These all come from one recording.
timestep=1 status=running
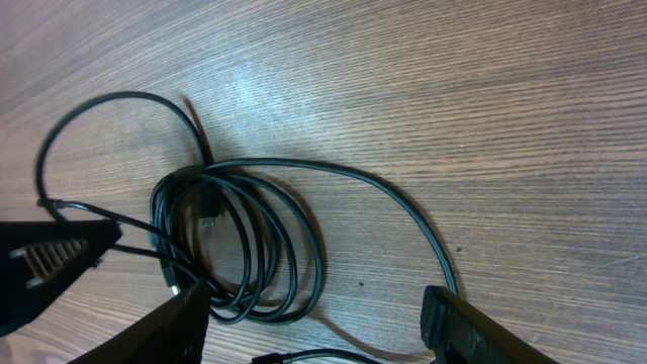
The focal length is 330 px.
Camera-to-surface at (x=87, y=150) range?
36.4cm
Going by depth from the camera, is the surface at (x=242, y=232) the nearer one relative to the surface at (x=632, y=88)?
no
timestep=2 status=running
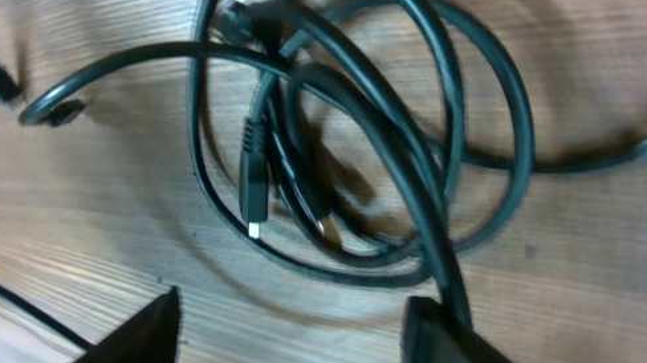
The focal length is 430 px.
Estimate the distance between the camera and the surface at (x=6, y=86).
24.9cm
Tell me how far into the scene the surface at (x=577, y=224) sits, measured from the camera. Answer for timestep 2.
14.6cm
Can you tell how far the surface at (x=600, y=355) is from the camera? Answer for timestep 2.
16.0cm
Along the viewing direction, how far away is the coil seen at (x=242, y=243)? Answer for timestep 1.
26.6cm
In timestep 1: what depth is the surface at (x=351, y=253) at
23.3cm
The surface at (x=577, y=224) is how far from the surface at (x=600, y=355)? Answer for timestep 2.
5.2cm
